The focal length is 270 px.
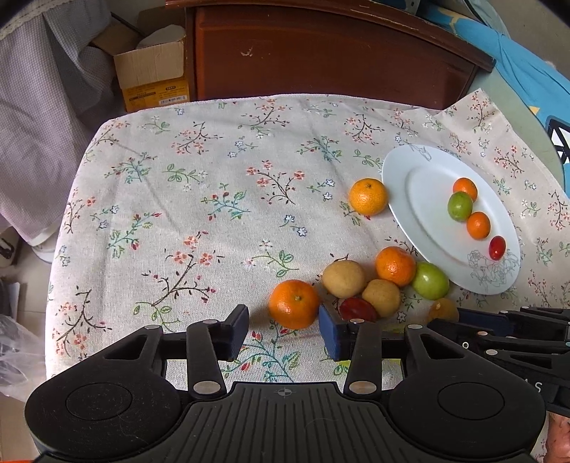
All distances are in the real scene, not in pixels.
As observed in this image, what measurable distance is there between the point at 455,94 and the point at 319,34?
27.5 centimetres

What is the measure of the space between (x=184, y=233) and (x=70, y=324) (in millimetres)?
117

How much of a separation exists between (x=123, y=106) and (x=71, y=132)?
12.8 centimetres

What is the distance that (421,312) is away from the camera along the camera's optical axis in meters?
0.189

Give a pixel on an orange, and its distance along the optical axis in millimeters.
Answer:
(293, 308), 158 millimeters

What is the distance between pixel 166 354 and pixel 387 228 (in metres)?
0.207

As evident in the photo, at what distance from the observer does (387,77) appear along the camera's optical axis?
0.312 metres

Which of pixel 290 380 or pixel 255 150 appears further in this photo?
pixel 255 150

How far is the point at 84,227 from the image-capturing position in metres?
0.184

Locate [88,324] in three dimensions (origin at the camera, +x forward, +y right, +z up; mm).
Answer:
(145, -141, -56)

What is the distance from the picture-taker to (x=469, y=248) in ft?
0.754

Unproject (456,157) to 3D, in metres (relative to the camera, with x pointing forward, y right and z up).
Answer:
(0.309, 0.244, 0.127)

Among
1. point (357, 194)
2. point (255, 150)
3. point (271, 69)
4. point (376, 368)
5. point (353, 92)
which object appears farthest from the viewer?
point (353, 92)

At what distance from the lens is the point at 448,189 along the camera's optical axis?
0.272m

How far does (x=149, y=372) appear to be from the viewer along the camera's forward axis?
0.062 meters

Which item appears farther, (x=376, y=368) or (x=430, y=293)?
(x=430, y=293)

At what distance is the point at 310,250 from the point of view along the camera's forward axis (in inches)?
8.18

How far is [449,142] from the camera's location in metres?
0.345
